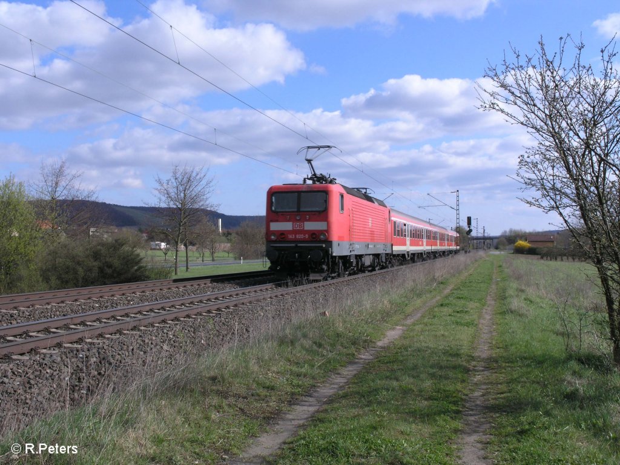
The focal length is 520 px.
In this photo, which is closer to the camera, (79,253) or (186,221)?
(79,253)

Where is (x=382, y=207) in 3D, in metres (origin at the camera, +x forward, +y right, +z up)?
(25.45, 3.57, 1.21)

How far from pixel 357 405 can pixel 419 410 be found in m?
0.66

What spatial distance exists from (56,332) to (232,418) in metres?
4.40

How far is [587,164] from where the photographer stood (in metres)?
6.23

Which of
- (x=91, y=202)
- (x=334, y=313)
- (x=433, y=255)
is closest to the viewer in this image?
(x=334, y=313)

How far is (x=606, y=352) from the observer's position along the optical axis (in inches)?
281

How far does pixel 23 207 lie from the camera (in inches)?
706

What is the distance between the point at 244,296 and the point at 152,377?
7392 millimetres

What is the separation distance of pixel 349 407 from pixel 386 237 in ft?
69.0

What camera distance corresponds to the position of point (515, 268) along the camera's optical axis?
31.9 metres

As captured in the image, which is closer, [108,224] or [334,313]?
[334,313]

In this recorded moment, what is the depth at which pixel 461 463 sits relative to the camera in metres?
4.15

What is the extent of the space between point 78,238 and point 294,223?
1147cm

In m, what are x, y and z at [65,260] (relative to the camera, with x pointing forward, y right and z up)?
(18.48, -8.77, -1.01)

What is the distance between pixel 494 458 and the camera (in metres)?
4.26

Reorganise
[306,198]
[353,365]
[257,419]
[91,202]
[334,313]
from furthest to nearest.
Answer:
[91,202] → [306,198] → [334,313] → [353,365] → [257,419]

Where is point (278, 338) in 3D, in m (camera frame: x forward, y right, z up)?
(8.58, -0.52, -1.77)

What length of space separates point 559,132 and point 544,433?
354 cm

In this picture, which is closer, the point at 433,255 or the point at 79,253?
the point at 79,253

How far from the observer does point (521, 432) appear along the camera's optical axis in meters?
4.74

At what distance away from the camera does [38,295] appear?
41.9 feet

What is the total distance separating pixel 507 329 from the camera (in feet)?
33.9
